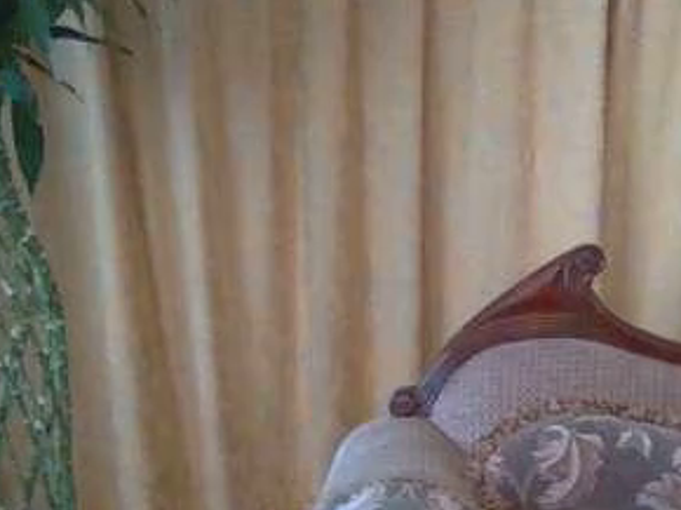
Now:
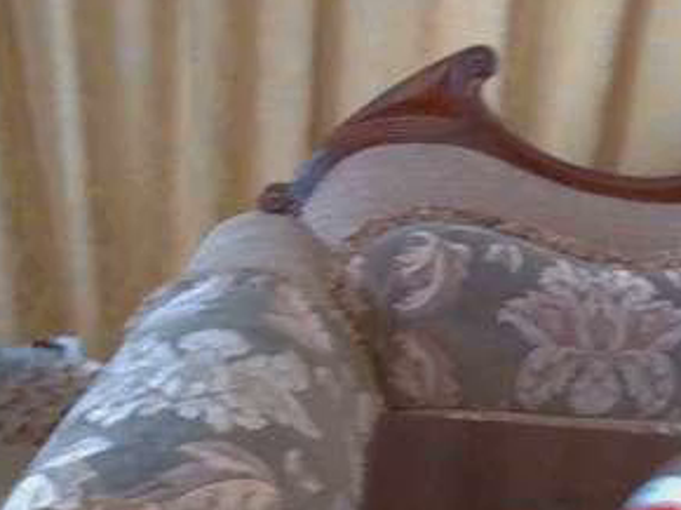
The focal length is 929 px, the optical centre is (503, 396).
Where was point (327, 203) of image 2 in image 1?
[457, 404]
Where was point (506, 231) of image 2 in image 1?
[632, 417]
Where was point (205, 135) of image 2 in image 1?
[323, 343]
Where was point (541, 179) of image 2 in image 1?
[655, 362]
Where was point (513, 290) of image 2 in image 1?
[647, 474]
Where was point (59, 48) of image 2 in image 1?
[193, 280]
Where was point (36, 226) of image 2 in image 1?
[170, 441]
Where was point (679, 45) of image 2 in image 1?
out of view
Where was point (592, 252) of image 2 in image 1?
out of view
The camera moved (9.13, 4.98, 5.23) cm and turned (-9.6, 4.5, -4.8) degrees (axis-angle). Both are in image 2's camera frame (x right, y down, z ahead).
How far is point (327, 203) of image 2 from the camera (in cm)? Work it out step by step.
Match in image 1: (457, 404)
Lens distortion: small
Corrected for the turn = (457, 404) rotated by (9.6, -4.5, 4.8) degrees = (388, 240)
Disparity in x = 388 - 327 = 61 px
Pixels from centre = 388 - 503 = -115 px
Depth = (focal length * move right - pixels from centre * move ahead) / disparity = (929 * 9.13 - (-115) * 5.23) / 61 = (8481.77 - (-601.45)) / 61 = 9083.22 / 61 = 148.9 cm
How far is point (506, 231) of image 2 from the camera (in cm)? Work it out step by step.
Match in image 1: (632, 417)
Lens distortion: small
Corrected for the turn = (632, 417) rotated by (9.6, -4.5, 4.8) degrees = (563, 269)
Disparity in x = 563 - 506 = 57 px
Pixels from centre = 563 - 503 = 60 px
Depth = (focal length * move right - pixels from centre * move ahead) / disparity = (929 * 9.13 - 60 * 5.23) / 57 = (8481.77 - 313.8) / 57 = 8167.97 / 57 = 143.3 cm
